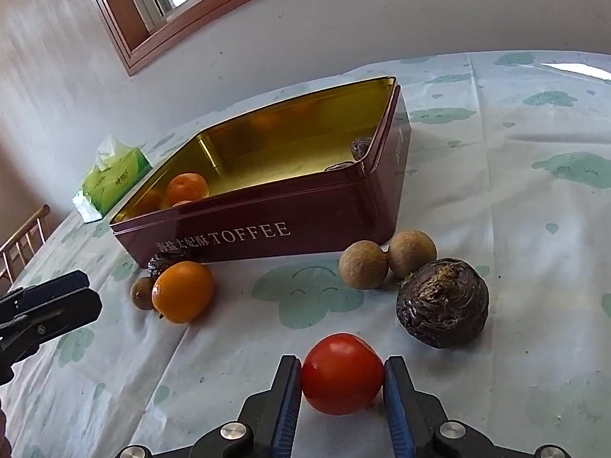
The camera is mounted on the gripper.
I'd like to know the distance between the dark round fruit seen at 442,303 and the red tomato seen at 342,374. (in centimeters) Roughly 4.6 centimeters.
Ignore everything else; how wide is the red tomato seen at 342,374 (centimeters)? Just about 2.8 centimeters.
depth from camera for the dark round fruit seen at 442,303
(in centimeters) Approximately 12.2 centimeters.
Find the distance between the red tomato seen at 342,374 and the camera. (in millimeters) About 106 millimeters.
